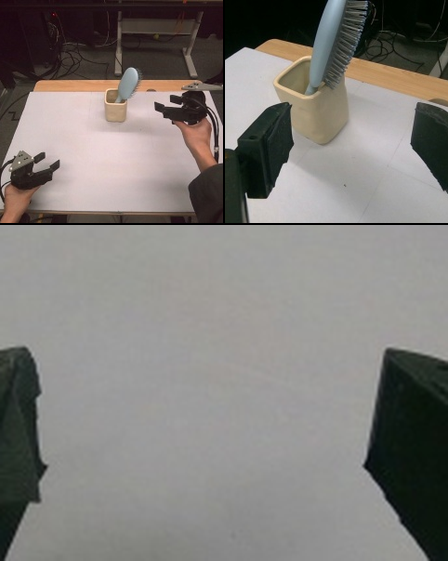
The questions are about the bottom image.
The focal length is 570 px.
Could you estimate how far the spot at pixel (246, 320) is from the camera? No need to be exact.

21 centimeters

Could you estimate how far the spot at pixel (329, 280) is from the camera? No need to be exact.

24 centimeters

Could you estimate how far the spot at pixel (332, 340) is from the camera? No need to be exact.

22 centimeters

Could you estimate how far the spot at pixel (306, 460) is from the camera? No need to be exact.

17 centimeters

